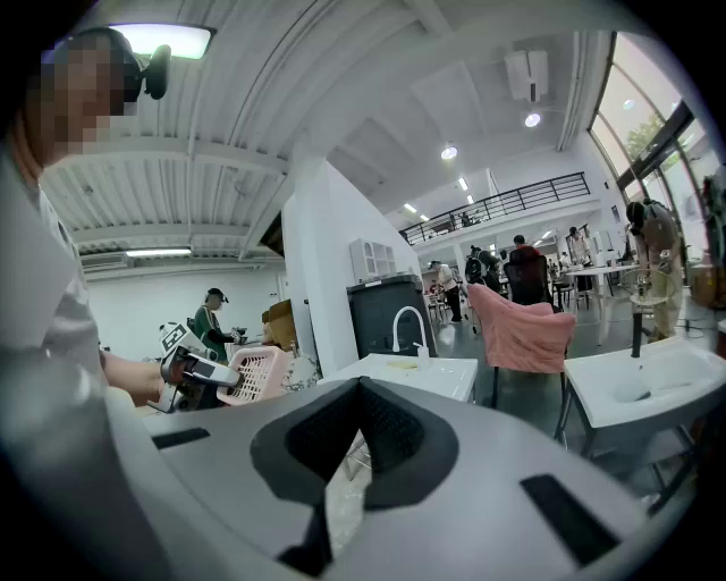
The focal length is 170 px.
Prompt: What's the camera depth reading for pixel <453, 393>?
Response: Depth: 0.53 m.

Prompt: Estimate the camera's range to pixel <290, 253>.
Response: It's 2.02 m away.

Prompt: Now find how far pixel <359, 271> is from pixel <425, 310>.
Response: Close to 1.53 m.

